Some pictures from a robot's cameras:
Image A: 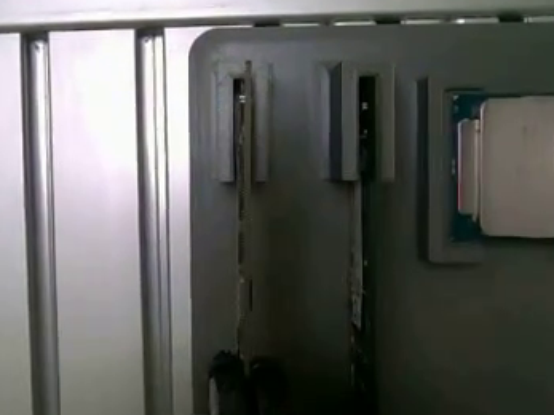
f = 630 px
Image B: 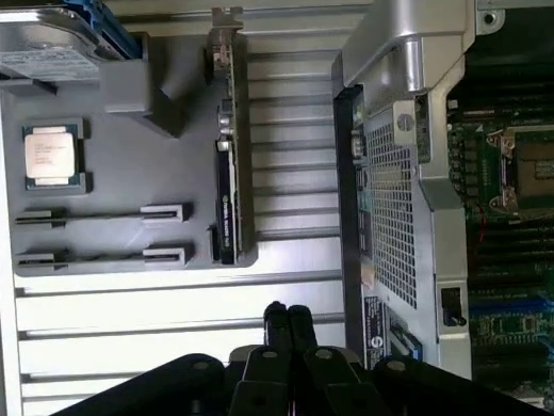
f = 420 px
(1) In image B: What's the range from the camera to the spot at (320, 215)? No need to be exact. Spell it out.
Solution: Thirty-eight centimetres.
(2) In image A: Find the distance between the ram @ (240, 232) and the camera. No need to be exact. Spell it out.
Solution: Twenty centimetres.
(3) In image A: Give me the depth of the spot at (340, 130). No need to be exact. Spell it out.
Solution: Nineteen centimetres.
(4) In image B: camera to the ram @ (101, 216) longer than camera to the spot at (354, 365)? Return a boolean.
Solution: True
